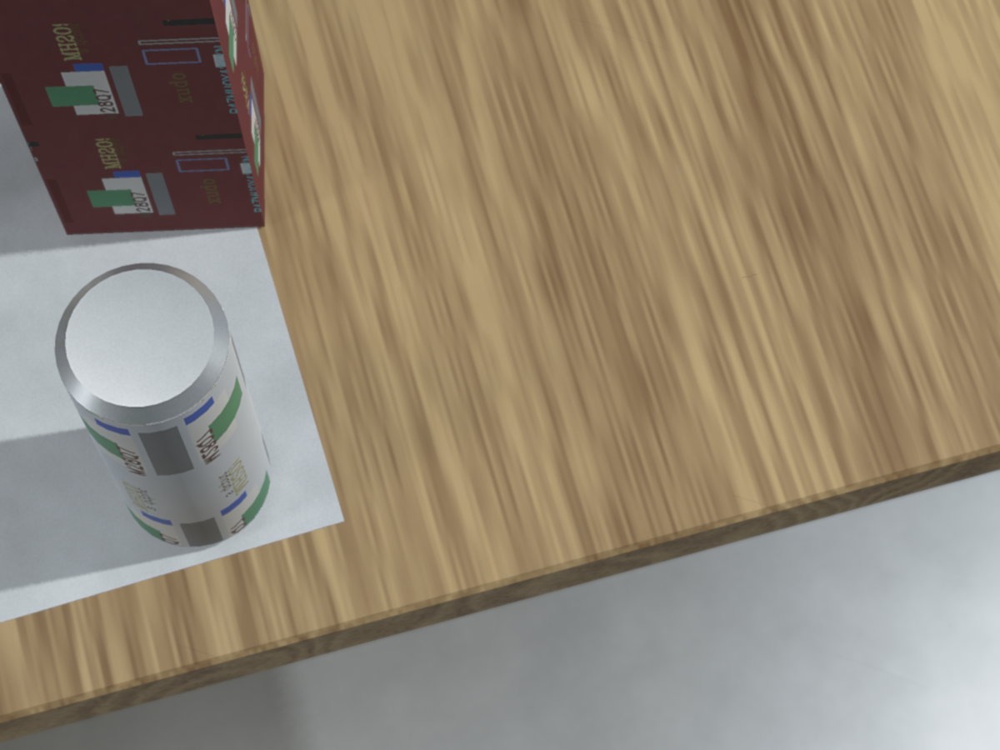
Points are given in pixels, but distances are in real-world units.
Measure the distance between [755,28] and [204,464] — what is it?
0.294 meters

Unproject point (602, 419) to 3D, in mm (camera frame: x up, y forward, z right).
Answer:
(-16, 812, 37)

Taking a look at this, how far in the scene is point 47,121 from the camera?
0.755 metres

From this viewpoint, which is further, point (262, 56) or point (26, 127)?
point (262, 56)

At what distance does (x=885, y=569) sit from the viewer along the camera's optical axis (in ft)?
5.151

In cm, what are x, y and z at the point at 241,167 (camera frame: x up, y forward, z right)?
(7.3, 79.3, -9.1)

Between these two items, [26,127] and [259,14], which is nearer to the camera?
[26,127]

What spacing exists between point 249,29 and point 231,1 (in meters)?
0.060

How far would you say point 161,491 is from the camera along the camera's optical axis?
732 mm

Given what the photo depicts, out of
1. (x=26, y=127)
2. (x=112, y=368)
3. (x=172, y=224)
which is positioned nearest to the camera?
(x=112, y=368)

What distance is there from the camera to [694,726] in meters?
1.531

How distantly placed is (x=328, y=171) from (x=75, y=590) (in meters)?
0.184

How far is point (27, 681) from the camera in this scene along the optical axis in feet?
2.552

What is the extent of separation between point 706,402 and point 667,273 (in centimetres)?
5.3

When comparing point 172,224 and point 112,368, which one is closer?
point 112,368

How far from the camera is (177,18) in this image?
0.697m

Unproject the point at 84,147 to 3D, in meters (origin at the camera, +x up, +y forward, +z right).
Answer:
(0.078, 0.774, -0.143)

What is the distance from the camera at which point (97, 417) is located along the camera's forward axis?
2.217 ft

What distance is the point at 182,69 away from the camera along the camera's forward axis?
727 mm

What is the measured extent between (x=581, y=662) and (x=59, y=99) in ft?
2.885

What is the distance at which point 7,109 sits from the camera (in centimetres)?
85.9

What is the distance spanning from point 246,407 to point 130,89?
4.41 inches

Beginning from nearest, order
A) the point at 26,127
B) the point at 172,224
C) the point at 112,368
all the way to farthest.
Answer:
the point at 112,368
the point at 26,127
the point at 172,224
